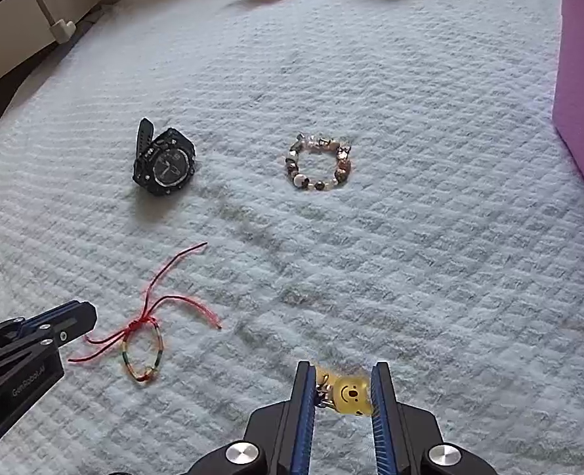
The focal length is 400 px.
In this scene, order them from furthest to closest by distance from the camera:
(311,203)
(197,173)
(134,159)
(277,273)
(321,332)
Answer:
(134,159)
(197,173)
(311,203)
(277,273)
(321,332)

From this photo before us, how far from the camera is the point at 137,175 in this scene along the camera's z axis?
0.38m

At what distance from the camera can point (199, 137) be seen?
43.4 cm

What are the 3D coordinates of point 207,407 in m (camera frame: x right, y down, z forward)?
(-0.060, 0.112, 0.251)

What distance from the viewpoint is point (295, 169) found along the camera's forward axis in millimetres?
359

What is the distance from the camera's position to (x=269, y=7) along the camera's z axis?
62.9cm

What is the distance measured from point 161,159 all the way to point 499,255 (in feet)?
1.02

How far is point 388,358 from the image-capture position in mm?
239

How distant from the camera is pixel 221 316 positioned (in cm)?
28.9

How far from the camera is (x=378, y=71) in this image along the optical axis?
0.42 metres

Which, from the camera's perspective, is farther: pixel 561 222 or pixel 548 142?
pixel 548 142

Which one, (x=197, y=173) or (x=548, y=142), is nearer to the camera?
(x=548, y=142)

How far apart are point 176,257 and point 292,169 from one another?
0.13 meters

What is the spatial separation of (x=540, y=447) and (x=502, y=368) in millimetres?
57

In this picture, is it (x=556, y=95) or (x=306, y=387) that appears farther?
(x=556, y=95)

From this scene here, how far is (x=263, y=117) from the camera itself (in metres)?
0.42

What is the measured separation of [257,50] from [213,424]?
482 millimetres

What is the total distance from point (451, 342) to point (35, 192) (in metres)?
0.55

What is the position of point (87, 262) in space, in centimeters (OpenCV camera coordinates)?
(-20.6, 1.9, 36.9)

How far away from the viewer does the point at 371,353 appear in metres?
0.24

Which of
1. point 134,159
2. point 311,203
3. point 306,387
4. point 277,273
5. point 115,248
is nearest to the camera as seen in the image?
point 306,387

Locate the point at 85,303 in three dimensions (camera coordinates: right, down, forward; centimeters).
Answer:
(-13.6, 3.9, 23.6)

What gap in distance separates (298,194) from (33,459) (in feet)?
1.08
